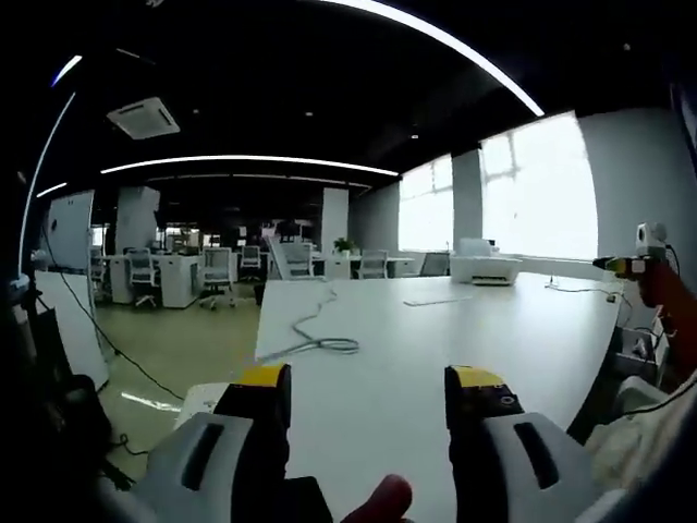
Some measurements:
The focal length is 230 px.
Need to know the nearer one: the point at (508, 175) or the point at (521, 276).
The point at (521, 276).
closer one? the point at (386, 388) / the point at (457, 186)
The point at (386, 388).
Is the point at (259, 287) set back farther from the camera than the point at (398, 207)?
Nope.
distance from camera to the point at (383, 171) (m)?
4.59 m.
